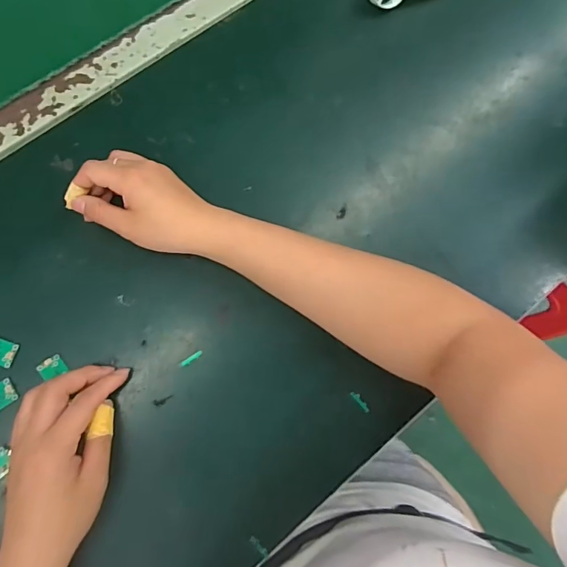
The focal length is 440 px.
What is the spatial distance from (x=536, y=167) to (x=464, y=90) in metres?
0.101

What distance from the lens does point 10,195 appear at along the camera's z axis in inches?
14.36

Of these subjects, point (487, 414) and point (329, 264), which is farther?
point (329, 264)

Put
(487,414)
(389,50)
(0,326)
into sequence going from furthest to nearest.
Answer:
(389,50)
(0,326)
(487,414)

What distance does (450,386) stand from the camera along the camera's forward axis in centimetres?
33.4

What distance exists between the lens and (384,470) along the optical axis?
1.692 ft

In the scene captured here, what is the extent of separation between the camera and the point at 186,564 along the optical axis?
13.83 inches

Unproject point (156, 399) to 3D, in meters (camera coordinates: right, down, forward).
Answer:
(-0.105, 0.092, 0.360)

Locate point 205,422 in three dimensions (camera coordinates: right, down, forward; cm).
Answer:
(-6.6, 11.1, 37.2)

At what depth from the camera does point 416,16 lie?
450 mm

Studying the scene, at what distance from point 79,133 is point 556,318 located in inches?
31.70

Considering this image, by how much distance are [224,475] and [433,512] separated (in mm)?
232

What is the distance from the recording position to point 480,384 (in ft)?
1.002

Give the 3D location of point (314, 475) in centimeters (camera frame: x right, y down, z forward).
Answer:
(2.1, 14.9, 37.7)

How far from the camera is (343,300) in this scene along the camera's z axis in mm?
361

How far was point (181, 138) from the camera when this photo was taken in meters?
0.398

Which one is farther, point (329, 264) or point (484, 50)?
point (484, 50)

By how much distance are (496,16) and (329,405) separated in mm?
429

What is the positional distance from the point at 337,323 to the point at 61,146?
294mm

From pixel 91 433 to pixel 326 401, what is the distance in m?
0.184

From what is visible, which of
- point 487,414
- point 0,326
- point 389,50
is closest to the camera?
point 487,414

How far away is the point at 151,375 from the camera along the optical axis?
36.2cm

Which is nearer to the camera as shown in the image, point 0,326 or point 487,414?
point 487,414
